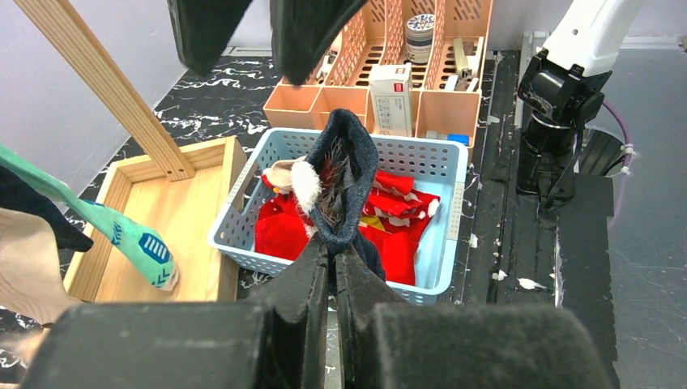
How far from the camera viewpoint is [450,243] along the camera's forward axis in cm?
37.2

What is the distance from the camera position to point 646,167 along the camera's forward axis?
471 millimetres

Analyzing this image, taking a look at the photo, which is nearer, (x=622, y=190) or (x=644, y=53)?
(x=622, y=190)

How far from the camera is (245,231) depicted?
499 mm

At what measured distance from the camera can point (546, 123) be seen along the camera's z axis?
456mm

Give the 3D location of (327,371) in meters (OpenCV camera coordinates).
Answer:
(-0.011, 0.199, 0.400)

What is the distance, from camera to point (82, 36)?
0.411 metres

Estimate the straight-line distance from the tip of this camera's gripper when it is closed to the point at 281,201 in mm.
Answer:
353

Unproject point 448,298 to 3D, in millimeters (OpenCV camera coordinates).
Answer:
(134, 121, 421)

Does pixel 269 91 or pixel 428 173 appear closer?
pixel 428 173

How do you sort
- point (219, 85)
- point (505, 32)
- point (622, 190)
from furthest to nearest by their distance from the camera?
point (219, 85)
point (505, 32)
point (622, 190)

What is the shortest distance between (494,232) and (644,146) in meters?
0.253

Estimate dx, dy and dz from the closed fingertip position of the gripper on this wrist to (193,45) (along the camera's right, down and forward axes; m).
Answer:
(-0.057, -0.080, -0.006)

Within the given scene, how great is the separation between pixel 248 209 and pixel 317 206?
387 mm

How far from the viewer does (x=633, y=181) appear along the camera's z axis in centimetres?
46.3

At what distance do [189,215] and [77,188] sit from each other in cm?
27.8

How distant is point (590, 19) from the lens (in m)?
0.364

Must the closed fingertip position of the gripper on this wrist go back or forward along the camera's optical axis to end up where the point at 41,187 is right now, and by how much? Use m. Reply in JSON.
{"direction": "forward", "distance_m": 0.184}

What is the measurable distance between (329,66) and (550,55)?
40.5 centimetres

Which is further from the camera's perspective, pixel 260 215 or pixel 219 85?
pixel 219 85

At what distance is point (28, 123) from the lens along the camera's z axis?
58.1 centimetres

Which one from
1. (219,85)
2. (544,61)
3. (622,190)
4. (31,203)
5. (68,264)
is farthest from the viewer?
(219,85)

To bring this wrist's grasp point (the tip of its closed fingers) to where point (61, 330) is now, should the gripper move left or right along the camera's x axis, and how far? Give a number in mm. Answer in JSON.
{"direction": "left", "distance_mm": 23}

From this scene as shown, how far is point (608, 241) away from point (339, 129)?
435mm

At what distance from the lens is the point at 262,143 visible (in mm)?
523

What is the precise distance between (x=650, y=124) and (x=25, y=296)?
78.9 cm

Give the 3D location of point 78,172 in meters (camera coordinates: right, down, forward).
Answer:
(-0.497, -0.050, 0.666)
